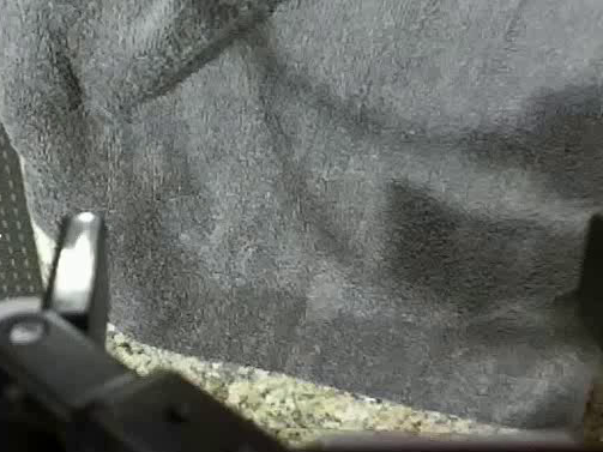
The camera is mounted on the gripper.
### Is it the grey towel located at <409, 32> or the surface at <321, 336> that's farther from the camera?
the surface at <321, 336>

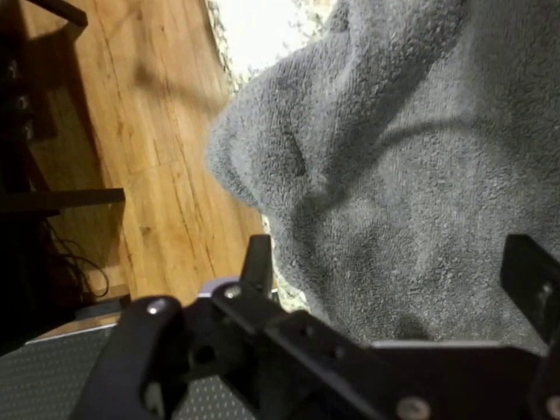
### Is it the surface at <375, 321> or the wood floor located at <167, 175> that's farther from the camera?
the wood floor located at <167, 175>

